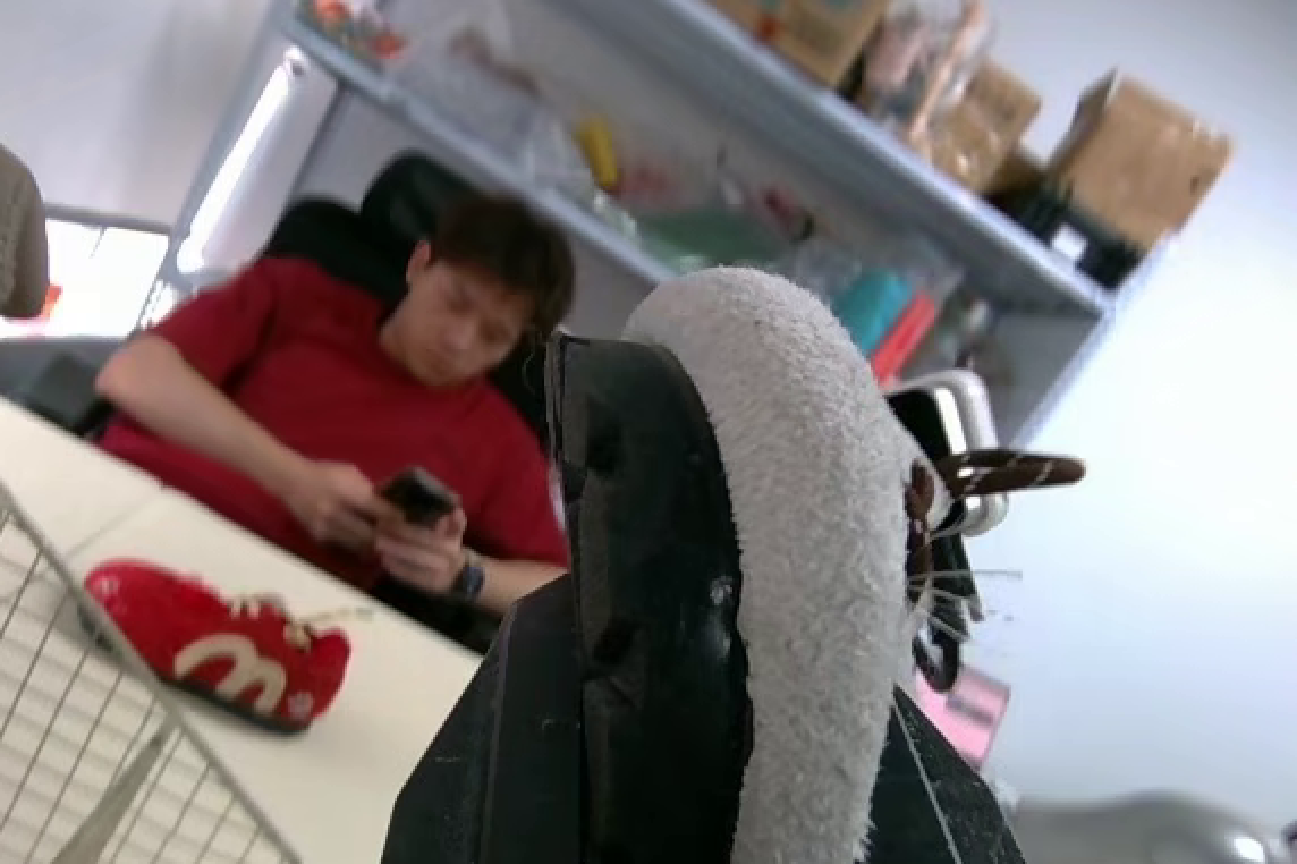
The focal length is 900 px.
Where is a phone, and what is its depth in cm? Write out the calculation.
Position in the image: (422, 497)
Edge pixels: (399, 475), (441, 517)
Size in pixels = √((441 - 399)² + (517 - 475)²) = 59 px
Real size ≈ 6.3 cm
Distance from the camera = focal length · real size / size in pixels = 900 · 6.3 / 59 = 96.1 cm
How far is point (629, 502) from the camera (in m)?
0.066
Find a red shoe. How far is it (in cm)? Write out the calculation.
Position in the image: (236, 654)
Edge pixels: (185, 691), (228, 598)
Size in pixels = √((228 - 185)² + (691 - 598)²) = 102 px
Real size ≈ 5.8 cm
Distance from the camera = focal length · real size / size in pixels = 900 · 5.8 / 102 = 51.2 cm
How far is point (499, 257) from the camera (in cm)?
108.7
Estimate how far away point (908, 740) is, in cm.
7.0
